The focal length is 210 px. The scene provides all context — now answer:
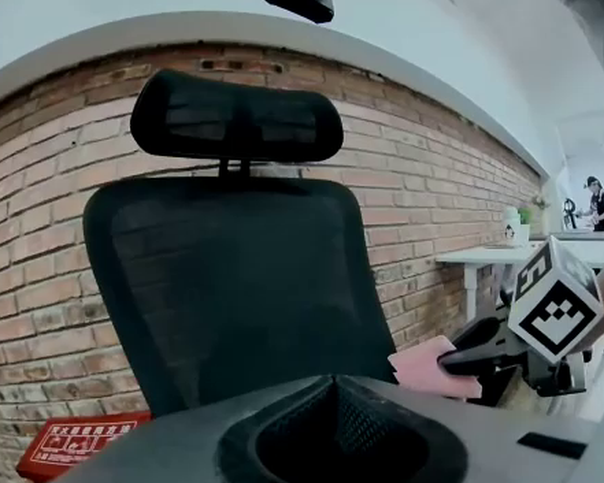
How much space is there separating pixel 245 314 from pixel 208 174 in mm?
373

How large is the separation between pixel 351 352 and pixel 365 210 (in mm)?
463

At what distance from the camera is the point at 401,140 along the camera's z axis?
0.777 meters

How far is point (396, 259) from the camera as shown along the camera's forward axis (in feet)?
2.312

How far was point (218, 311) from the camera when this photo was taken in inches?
12.83

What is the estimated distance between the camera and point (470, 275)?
0.672 m

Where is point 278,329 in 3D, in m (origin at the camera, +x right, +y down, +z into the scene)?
(-0.044, 0.154, 0.345)

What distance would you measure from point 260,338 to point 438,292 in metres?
0.826

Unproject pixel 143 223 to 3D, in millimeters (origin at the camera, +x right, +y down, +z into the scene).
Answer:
(-274, -38, 323)

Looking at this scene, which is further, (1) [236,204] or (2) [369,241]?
(2) [369,241]

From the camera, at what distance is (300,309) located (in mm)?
374

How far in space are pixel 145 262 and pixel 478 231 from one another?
143.3 centimetres

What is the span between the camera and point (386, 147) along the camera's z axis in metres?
0.740

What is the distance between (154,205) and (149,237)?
0.061m

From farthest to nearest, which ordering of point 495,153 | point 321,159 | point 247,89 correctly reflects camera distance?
point 495,153
point 321,159
point 247,89

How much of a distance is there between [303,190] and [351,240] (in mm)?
170

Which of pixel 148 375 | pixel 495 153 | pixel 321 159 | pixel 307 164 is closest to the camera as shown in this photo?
pixel 148 375

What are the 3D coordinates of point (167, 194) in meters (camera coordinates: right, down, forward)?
(-0.255, -0.093, 0.368)

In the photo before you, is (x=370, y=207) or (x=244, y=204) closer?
(x=244, y=204)

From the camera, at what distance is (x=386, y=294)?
2.217 ft

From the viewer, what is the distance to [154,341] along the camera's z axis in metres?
0.269

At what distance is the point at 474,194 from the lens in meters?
0.966

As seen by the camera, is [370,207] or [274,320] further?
[370,207]
